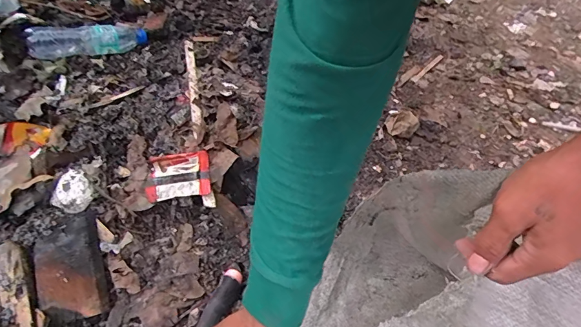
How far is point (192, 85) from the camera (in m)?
0.73
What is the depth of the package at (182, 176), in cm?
59.8
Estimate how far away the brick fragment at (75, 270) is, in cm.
58.9
